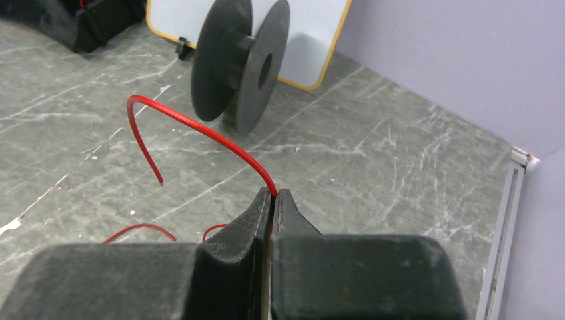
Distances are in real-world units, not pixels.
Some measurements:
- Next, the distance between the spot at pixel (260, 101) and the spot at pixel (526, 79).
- 43.5 centimetres
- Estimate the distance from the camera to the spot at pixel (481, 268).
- 43.1 centimetres
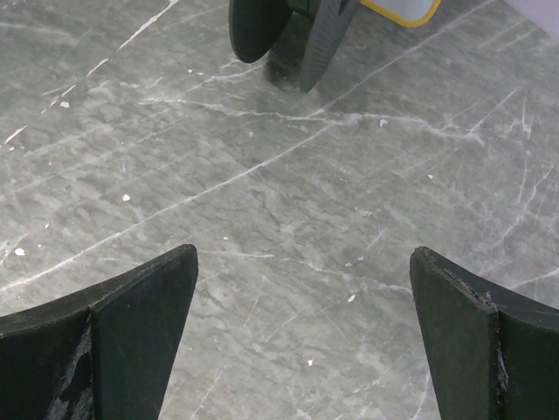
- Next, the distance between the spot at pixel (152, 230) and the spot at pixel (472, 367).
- 31.4 centimetres
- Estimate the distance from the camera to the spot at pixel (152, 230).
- 35.6 centimetres
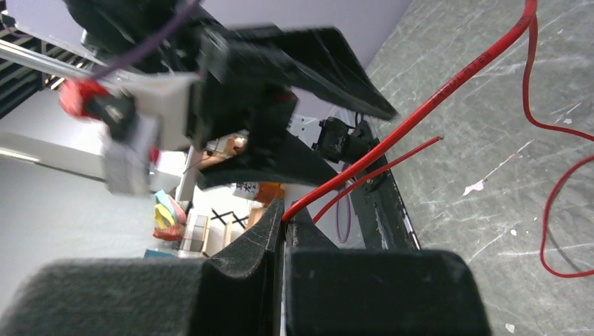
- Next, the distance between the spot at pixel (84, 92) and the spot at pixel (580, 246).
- 44.1 centimetres
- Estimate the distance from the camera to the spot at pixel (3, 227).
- 270.1 centimetres
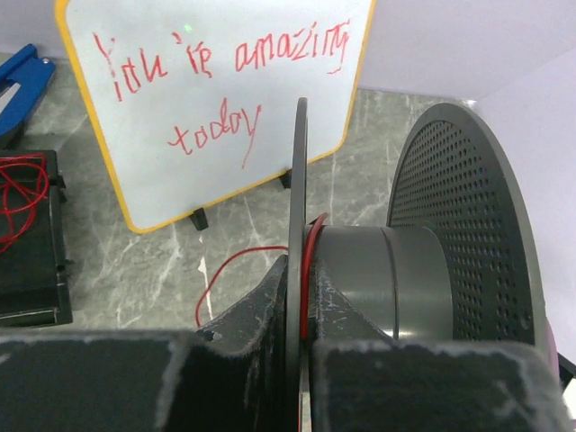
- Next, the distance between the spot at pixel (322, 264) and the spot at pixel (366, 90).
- 65.7 centimetres
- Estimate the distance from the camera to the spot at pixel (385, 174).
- 70.0 centimetres
